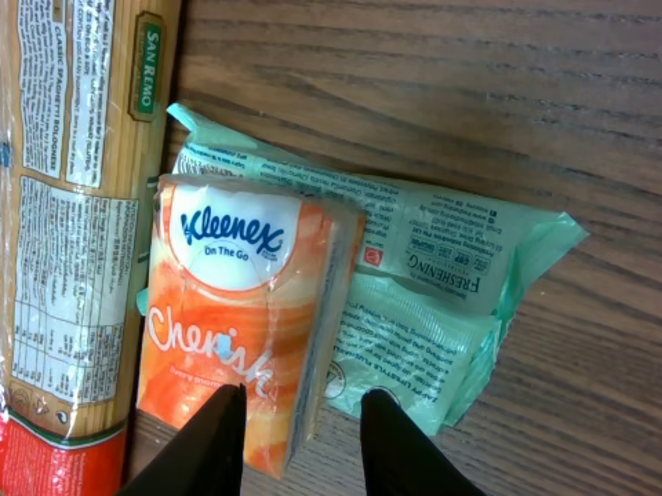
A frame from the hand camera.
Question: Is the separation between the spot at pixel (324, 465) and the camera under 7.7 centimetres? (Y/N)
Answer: N

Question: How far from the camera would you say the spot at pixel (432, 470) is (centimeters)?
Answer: 6.1 centimetres

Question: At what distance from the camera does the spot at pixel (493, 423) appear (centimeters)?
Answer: 15.1 centimetres

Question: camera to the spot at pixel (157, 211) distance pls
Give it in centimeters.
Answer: 11.7 centimetres

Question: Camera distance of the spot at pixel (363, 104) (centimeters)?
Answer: 14.3 centimetres

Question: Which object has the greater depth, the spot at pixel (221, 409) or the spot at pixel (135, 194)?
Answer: the spot at pixel (135, 194)

